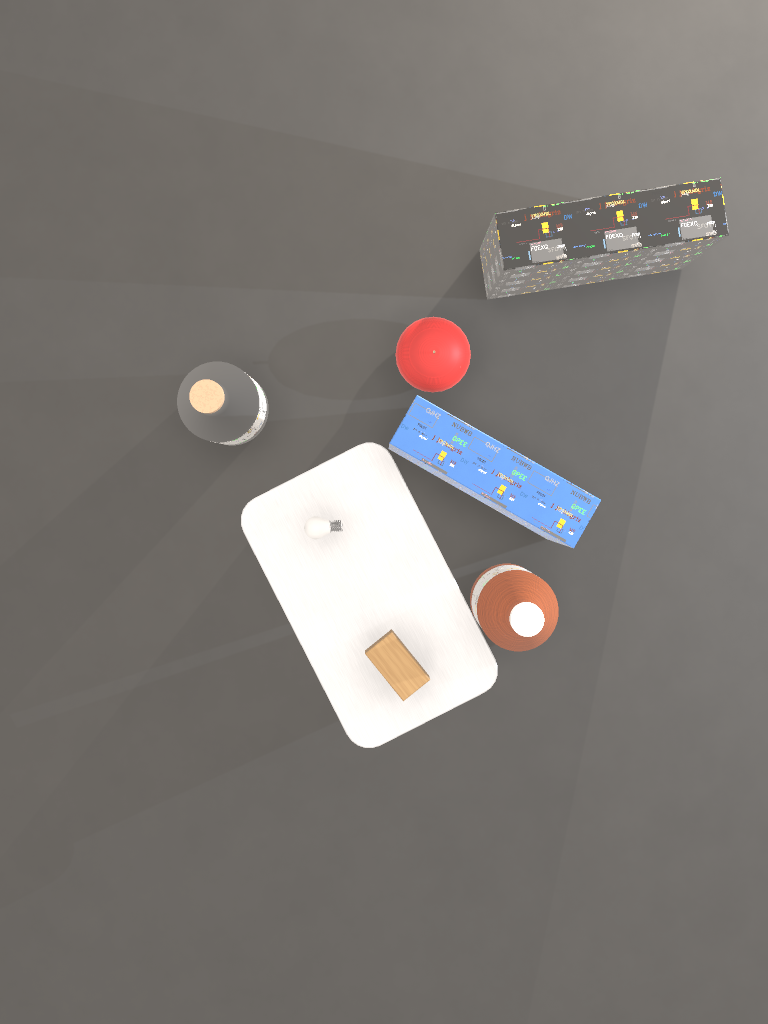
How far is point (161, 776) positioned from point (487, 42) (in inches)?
32.92

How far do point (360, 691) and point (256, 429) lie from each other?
0.951ft

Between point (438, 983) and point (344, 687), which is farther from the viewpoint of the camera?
point (438, 983)

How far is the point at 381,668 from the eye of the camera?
1.84m

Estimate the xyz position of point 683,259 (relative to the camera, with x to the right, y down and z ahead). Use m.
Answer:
(0.295, -0.249, 1.933)

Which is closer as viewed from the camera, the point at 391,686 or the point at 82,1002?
the point at 391,686

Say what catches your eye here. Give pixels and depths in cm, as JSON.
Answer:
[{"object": "block", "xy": [397, 665], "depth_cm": 184.4}]

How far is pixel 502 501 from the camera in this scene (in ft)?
5.77

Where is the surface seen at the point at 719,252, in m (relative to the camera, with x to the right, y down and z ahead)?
(0.349, -0.270, 2.042)

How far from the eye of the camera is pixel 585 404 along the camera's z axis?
6.708 feet

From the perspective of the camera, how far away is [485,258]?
1972 mm

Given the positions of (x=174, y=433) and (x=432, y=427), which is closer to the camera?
(x=432, y=427)

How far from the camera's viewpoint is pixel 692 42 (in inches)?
80.28

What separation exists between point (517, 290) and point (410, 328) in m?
0.12

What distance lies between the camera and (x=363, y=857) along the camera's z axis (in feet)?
6.73

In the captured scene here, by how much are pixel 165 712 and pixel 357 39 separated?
0.73m

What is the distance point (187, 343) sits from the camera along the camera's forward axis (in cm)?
204.4

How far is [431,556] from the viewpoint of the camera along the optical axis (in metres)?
1.88
